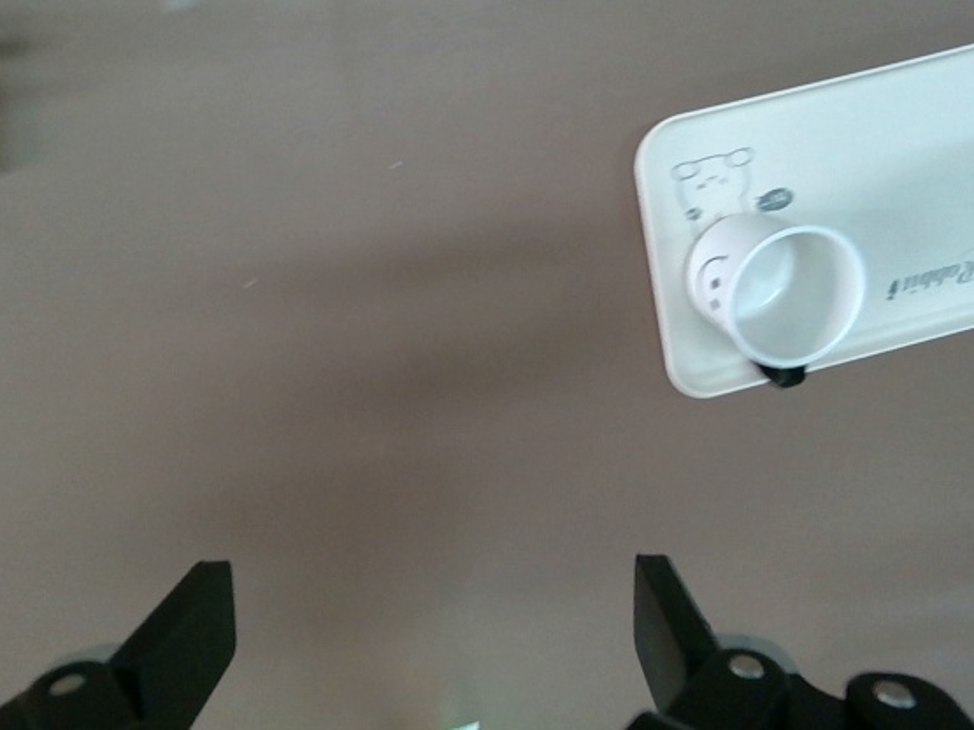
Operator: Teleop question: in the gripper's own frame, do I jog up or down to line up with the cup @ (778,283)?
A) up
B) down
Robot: A
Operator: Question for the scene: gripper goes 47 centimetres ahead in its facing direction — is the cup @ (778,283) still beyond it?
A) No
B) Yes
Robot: A
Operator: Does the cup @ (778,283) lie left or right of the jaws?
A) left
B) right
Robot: B
